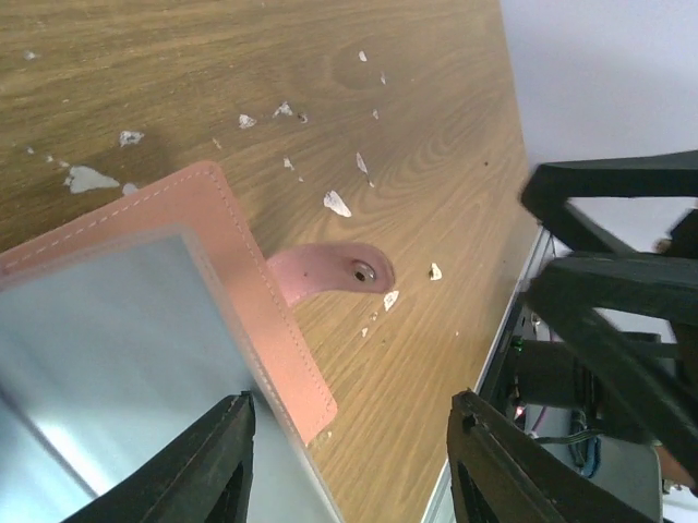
Which side border of the image, left or right, has more space between it and the card at (109, 360)? Answer: right
From the viewpoint of someone looking out from the camera, is the holder at (224, 245) on their right or left? Answer: left
If the arm reached for the image centre instead of the card at (109, 360), which way would it be off from the card at (109, 360), right or left? Answer: right
